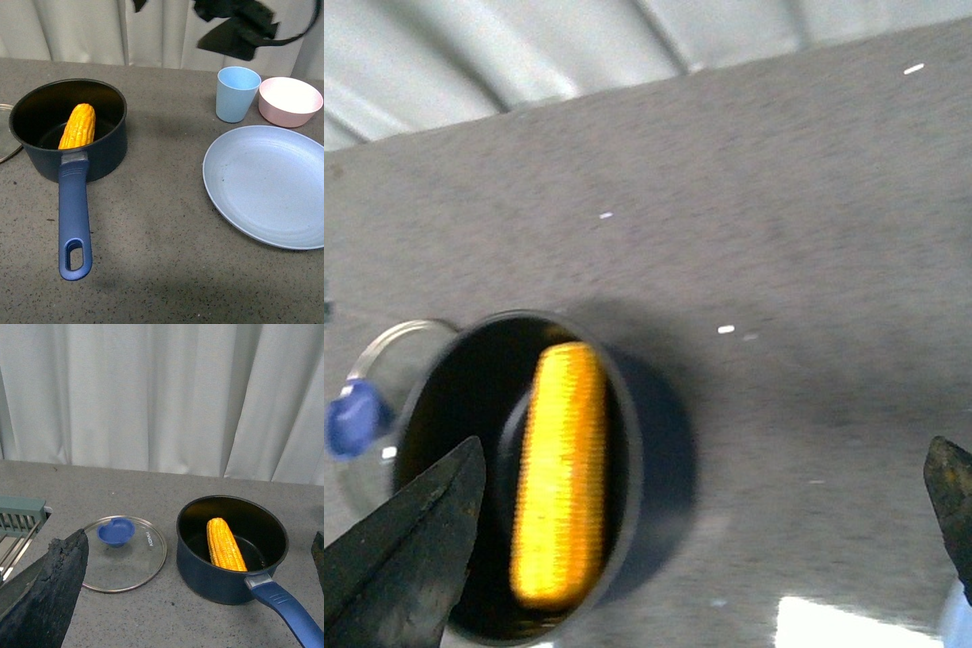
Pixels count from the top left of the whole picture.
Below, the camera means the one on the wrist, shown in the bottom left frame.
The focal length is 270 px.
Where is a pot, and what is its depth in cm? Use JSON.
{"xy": [214, 576], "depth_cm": 36.7}
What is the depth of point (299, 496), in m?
0.67
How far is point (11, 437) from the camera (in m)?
0.71
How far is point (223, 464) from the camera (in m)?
0.70
